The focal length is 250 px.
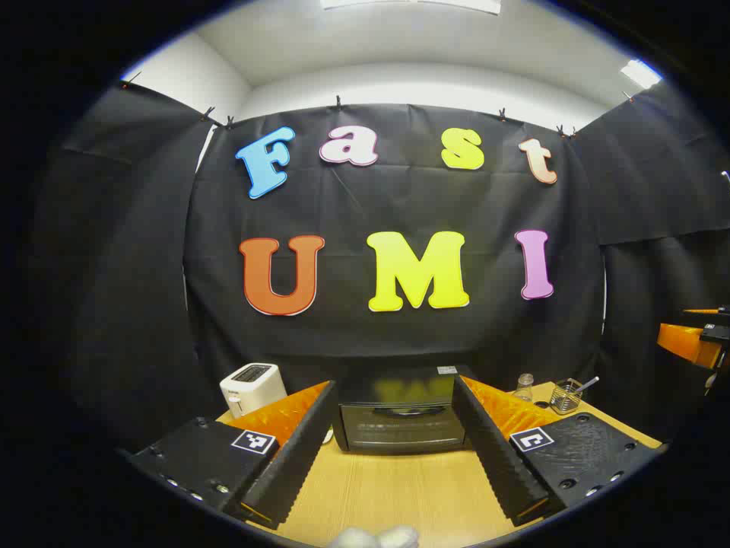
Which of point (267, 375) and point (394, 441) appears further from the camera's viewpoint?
point (267, 375)

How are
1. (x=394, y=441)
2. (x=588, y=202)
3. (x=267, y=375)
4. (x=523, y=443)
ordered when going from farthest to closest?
(x=588, y=202) → (x=267, y=375) → (x=394, y=441) → (x=523, y=443)

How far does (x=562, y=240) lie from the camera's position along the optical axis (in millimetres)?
720

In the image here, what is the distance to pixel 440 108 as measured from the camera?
80.7 cm

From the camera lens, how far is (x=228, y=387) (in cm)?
47.3

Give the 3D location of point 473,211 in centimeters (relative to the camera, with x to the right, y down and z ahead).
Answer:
(37.6, -25.3, 77.0)

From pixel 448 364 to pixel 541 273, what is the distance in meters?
0.51

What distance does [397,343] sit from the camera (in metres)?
0.75

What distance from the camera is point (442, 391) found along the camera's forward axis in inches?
16.49

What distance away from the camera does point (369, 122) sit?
0.83 meters

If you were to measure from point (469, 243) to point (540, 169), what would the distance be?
1.803 ft

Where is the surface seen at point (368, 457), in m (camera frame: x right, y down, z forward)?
(-0.012, 0.469, 0.402)

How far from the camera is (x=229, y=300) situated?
0.73 m

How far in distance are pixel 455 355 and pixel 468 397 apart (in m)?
0.71

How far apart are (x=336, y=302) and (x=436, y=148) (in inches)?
29.57

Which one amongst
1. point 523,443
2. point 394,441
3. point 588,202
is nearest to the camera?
point 523,443

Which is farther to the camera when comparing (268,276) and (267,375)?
(268,276)

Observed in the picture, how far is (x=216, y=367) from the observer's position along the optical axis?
2.380 ft

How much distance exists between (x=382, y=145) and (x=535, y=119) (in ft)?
2.88

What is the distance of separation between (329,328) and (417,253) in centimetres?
40.0

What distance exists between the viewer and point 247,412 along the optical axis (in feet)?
1.55

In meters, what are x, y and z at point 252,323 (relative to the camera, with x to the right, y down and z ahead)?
(-0.382, 0.182, 0.742)

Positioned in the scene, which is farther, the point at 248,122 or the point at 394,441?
the point at 248,122
